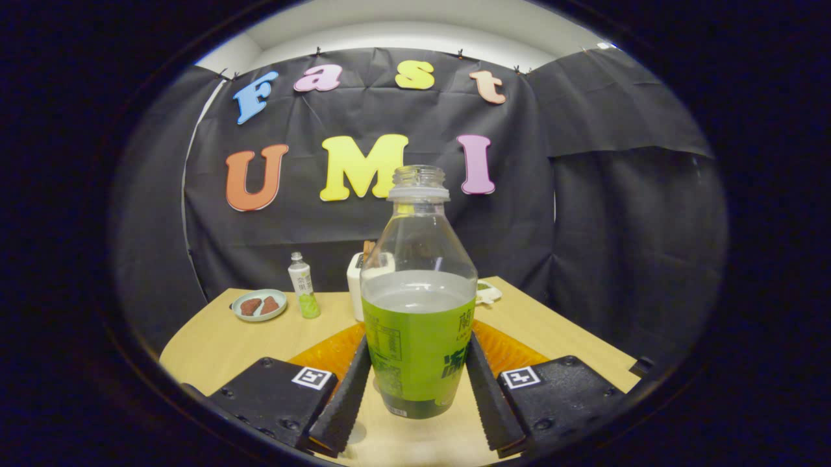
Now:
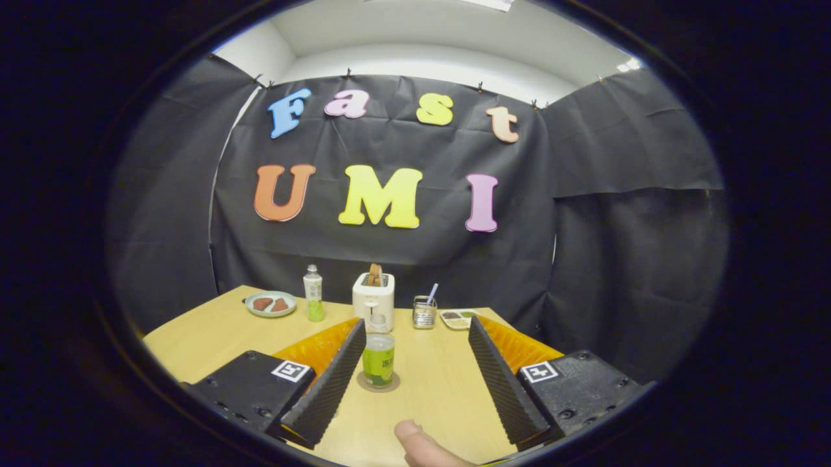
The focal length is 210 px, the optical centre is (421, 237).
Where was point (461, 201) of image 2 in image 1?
[454, 163]
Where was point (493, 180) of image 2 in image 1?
[486, 140]
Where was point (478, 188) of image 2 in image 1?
[470, 149]
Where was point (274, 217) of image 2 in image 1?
[249, 207]
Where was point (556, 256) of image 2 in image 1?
[558, 216]
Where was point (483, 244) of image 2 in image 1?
[481, 208]
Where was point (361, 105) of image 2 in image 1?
[334, 77]
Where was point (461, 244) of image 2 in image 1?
[458, 210]
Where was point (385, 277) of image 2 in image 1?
[382, 255]
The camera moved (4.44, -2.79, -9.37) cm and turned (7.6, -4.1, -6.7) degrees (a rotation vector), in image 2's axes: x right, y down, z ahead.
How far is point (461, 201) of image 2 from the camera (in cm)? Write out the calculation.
In image 1: (454, 163)
Lens distortion: too large to triangulate
Depth by eye ≈ 92.0 cm
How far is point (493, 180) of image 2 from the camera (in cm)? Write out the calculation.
In image 1: (486, 140)
Lens distortion: too large to triangulate
Depth by eye ≈ 94.4 cm
